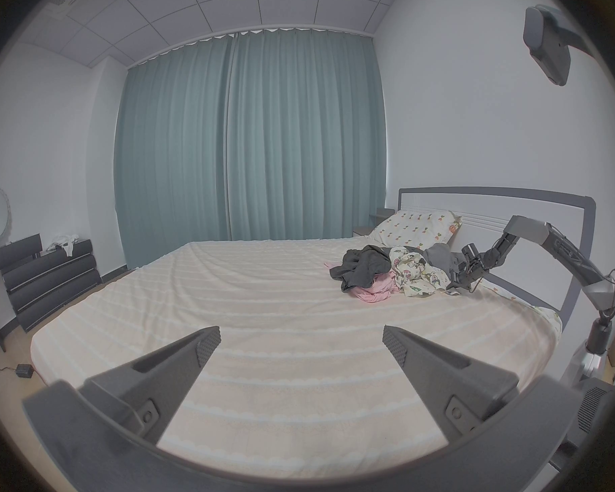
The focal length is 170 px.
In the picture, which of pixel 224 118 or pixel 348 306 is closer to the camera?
pixel 348 306

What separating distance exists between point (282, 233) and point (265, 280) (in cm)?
106.2

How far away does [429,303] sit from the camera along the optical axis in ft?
1.759

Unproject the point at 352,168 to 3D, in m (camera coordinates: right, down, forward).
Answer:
(0.481, -0.821, 1.718)

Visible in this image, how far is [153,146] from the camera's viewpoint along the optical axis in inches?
53.78

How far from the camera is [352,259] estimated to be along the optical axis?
77.0 centimetres

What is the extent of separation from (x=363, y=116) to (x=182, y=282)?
7.074ft

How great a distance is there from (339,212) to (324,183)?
13.39 inches

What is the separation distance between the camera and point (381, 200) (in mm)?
1837

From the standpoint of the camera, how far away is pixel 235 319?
0.485 m

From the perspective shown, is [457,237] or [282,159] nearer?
[457,237]

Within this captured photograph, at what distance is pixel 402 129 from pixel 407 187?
56.9 cm

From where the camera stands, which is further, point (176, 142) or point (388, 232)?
point (176, 142)

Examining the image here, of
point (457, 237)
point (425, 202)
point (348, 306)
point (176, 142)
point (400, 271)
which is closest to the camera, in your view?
point (348, 306)

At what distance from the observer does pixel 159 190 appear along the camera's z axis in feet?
4.941

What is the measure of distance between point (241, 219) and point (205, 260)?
0.808m

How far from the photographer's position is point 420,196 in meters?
1.205

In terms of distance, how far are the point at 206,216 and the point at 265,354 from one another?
1686mm

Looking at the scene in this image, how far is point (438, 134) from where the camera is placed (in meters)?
0.920

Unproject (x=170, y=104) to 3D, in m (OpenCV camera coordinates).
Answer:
(-1.535, -1.599, 1.257)

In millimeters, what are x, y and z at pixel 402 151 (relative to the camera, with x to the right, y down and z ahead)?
(897, -873, 1381)

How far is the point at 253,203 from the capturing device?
1670 millimetres

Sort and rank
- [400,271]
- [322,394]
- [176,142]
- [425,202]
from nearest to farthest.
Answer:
[322,394] < [400,271] < [425,202] < [176,142]
